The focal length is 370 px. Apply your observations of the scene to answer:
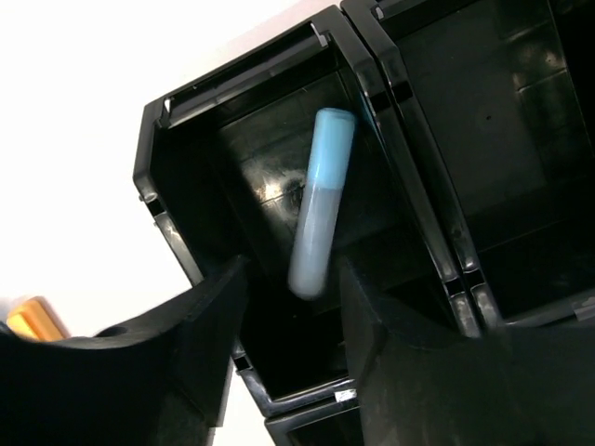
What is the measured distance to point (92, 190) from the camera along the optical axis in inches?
9.96

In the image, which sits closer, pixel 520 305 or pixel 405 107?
pixel 405 107

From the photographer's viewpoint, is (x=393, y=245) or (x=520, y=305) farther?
(x=393, y=245)

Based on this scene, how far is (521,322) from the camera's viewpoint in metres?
0.166

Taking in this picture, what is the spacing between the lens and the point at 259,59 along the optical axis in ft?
0.620

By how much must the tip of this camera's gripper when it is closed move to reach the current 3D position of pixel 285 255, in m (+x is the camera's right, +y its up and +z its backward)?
(-0.008, -0.004, -0.098)

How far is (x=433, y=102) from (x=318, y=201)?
3.61 inches

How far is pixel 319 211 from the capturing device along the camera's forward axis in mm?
221

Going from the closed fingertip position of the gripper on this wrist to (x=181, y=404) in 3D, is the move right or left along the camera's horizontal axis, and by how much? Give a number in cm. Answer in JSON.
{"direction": "left", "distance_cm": 2.1}

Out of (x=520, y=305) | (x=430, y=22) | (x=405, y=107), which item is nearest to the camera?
(x=405, y=107)

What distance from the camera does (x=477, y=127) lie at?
0.723 feet

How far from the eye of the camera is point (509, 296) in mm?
178

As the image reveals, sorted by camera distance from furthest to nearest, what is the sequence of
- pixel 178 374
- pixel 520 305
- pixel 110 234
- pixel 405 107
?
pixel 110 234 → pixel 520 305 → pixel 405 107 → pixel 178 374

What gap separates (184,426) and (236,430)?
244 millimetres

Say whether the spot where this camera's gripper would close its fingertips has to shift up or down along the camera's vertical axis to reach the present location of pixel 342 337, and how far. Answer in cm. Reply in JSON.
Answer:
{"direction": "down", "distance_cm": 5.0}

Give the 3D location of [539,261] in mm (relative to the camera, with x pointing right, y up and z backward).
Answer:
(128, -23, -198)

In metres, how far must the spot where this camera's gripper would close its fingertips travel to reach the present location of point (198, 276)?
0.054

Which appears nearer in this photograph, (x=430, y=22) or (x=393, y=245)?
(x=430, y=22)

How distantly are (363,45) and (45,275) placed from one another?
0.276 m

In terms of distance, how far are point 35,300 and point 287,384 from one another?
0.215 meters

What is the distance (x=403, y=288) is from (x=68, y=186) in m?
0.241

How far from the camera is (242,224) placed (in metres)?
0.245

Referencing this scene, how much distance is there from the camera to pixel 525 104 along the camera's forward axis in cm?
21.5

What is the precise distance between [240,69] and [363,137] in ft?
0.275

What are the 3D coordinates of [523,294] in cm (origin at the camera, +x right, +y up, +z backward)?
(10.6, -3.6, -17.6)

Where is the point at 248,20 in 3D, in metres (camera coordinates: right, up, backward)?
(-0.034, 0.121, -0.219)

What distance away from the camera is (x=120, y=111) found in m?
0.238
